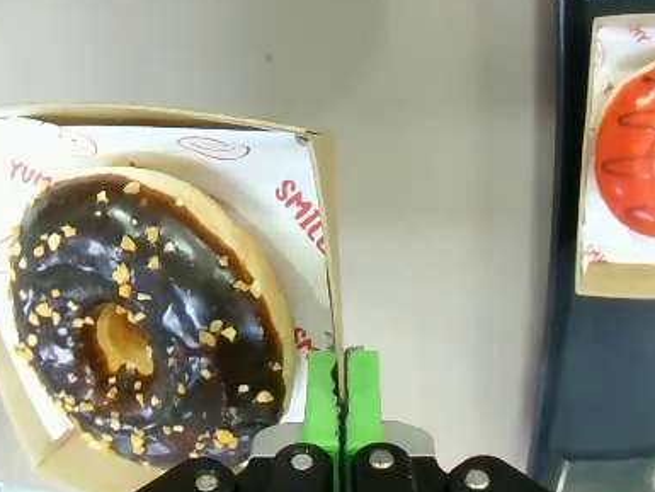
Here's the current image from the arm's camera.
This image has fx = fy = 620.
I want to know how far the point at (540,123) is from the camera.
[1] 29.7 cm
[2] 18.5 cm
1

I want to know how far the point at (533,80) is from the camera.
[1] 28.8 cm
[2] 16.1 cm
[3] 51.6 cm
1

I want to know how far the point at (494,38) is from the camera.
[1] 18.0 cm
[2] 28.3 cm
2

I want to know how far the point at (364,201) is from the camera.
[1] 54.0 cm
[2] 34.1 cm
2

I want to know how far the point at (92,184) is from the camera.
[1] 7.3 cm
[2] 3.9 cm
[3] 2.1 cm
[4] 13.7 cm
4

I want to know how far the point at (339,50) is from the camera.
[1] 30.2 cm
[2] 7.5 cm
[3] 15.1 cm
1

